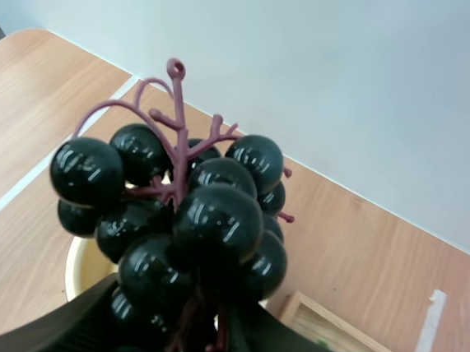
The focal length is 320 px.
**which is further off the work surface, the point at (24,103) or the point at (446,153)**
The point at (446,153) is higher.

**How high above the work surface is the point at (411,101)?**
It's 14.0 cm up.

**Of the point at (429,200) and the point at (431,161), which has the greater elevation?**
It's the point at (431,161).

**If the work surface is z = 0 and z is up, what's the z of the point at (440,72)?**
It's 17.1 cm up.

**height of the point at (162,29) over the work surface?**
It's 9.7 cm up.

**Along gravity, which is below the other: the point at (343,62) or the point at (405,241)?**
It's the point at (405,241).

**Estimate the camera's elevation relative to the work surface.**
It's 32.6 cm up.

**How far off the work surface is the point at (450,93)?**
It's 16.0 cm up.

